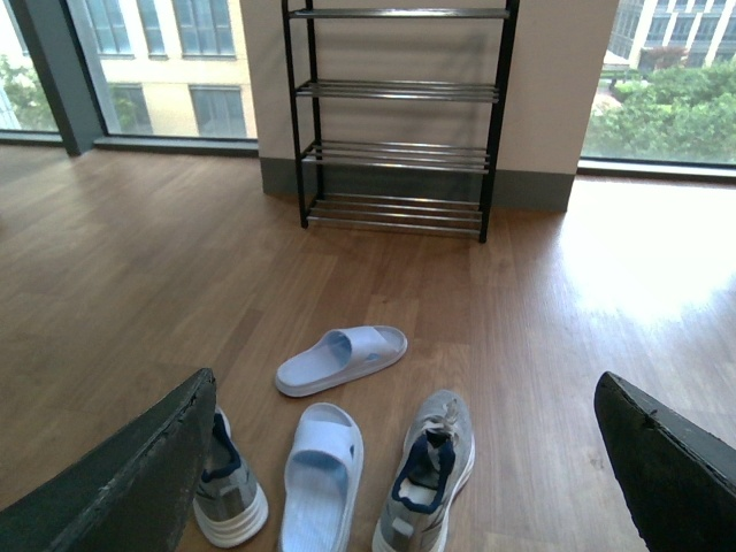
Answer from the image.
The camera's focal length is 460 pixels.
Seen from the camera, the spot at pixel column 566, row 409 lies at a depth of 73.5 centimetres.
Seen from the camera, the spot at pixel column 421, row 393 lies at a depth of 76.3 centimetres.
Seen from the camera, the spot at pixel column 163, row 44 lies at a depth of 187.3 centimetres.
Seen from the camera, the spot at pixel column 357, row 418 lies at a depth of 72.1 centimetres.
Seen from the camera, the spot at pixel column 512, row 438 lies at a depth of 69.0 centimetres.
